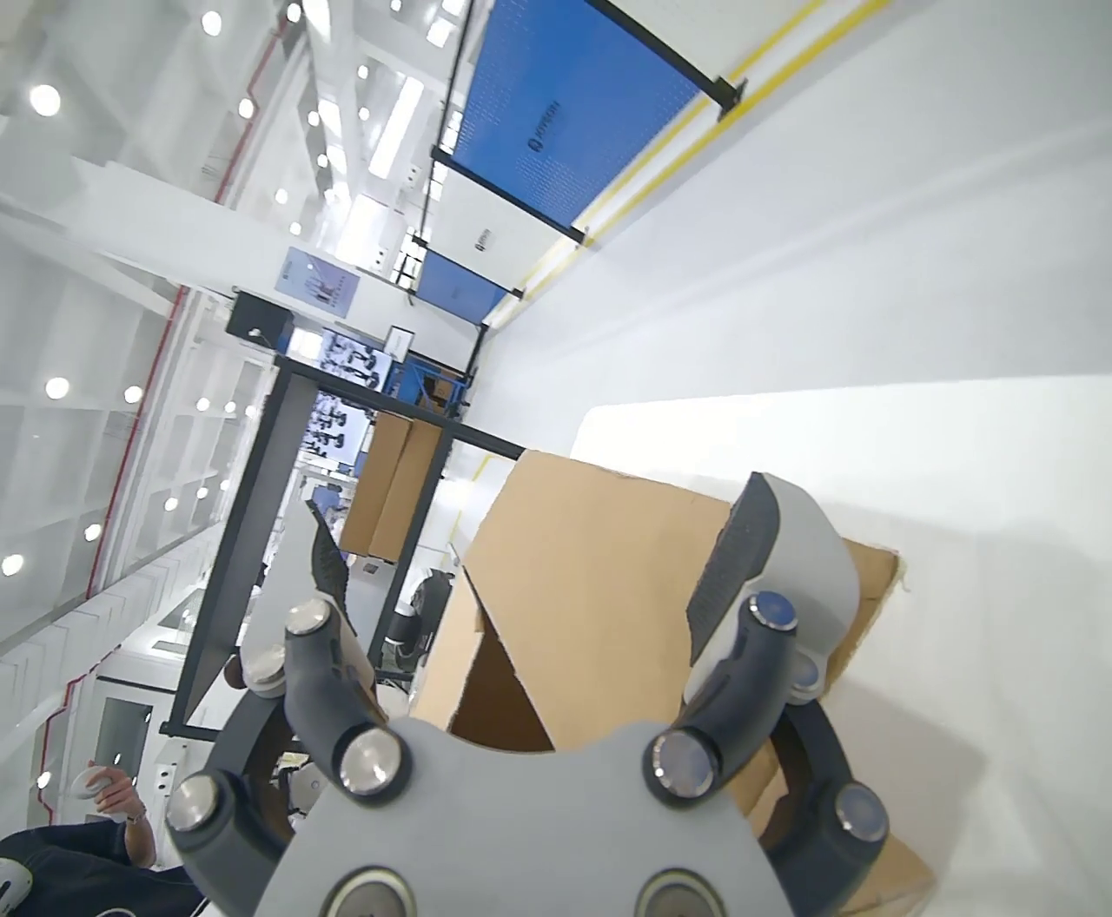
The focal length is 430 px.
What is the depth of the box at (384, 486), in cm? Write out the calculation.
Real size ≈ 12.0 cm
Edges: (359, 478), (418, 497)
Size in pixels = √((418 - 359)² + (497 - 478)²) = 62 px
Distance from the camera = focal length × real size / size in pixels = 430 × 12.0 / 62 = 83.2 cm
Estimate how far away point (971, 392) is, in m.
0.207
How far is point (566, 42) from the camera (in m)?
1.441
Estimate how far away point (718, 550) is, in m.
0.094
